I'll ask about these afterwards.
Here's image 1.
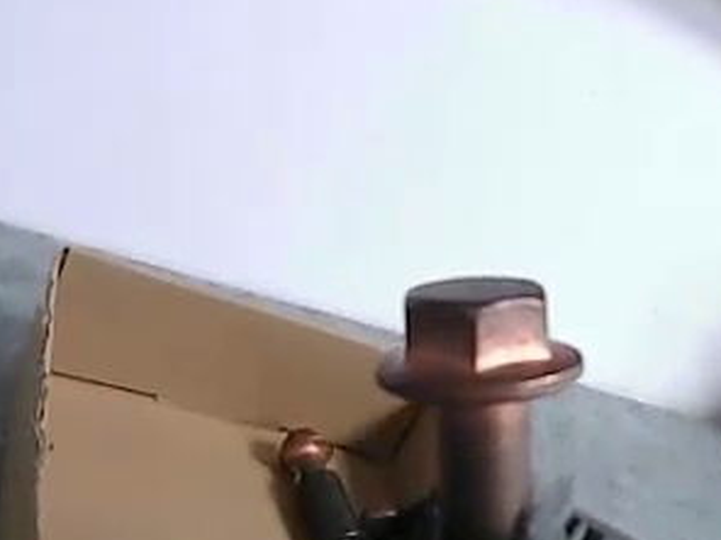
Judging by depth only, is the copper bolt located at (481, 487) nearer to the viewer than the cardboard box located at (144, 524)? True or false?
true
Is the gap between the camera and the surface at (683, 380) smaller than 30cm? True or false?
false
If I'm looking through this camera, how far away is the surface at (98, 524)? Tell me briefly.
36.0cm.
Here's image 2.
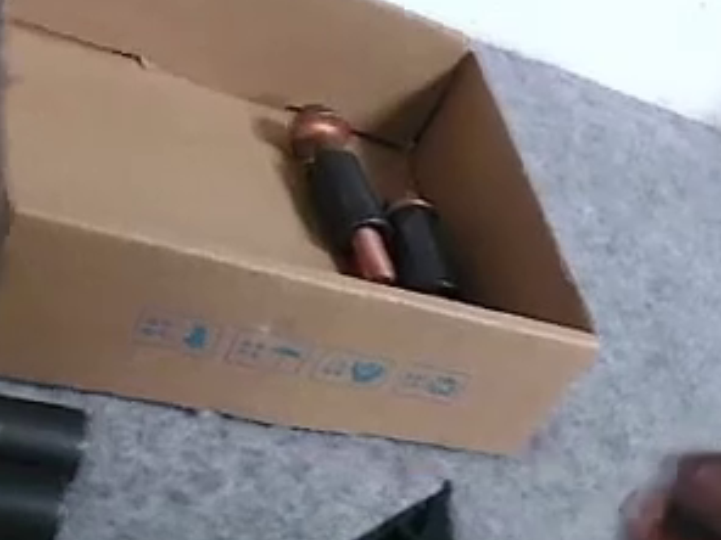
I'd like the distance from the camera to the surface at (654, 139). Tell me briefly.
I'd estimate 57.7cm.
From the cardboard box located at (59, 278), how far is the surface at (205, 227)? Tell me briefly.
roughly 9.5cm
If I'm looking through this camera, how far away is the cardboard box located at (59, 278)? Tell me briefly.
I'd say 24.2cm.
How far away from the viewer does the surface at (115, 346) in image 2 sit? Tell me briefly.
26.0cm.
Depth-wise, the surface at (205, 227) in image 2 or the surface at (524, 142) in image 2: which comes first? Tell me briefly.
I'd say the surface at (205, 227) in image 2.
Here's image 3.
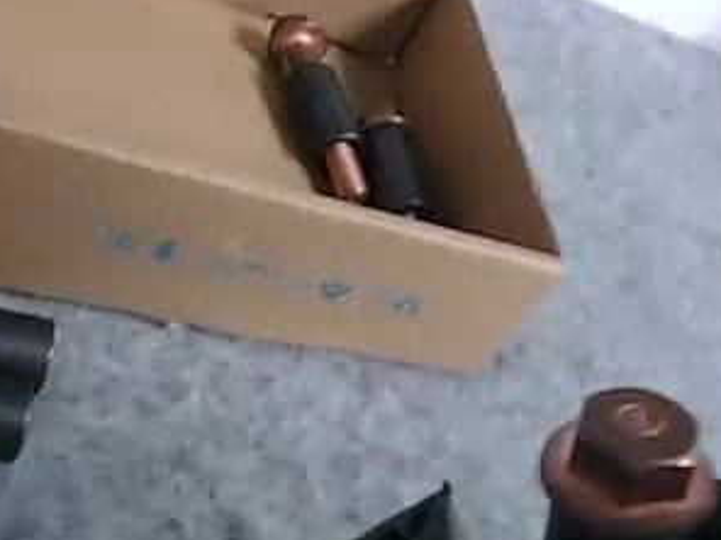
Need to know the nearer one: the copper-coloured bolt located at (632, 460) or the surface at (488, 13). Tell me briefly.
The copper-coloured bolt located at (632, 460) is nearer the lens.
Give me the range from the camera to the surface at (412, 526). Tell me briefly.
12.5cm from the camera.
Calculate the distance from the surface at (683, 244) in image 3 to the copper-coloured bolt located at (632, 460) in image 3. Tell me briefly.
approx 36.4cm
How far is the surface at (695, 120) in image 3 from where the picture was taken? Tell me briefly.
It's about 56.4cm away.
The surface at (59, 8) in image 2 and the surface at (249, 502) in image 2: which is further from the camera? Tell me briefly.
The surface at (59, 8) in image 2 is the farther one.
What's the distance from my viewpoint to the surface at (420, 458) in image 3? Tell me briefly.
30.2cm from the camera.
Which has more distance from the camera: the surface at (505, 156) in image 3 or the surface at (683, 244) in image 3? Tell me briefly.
The more distant is the surface at (683, 244) in image 3.
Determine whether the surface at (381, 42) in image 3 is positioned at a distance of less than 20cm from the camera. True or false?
false
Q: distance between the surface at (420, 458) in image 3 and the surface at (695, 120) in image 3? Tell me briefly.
33.2cm
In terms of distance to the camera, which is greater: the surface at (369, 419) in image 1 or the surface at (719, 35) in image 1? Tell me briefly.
the surface at (719, 35) in image 1
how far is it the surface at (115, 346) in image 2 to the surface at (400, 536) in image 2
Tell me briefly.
They're about 15.2cm apart.
